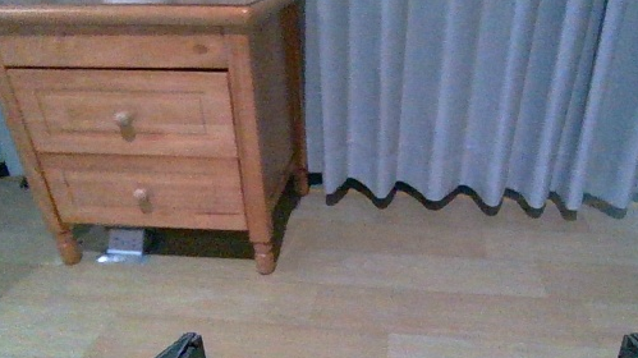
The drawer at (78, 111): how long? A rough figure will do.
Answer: 36 centimeters
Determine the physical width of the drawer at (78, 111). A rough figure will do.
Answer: 14 centimeters
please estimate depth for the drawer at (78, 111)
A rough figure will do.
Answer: 85 centimeters
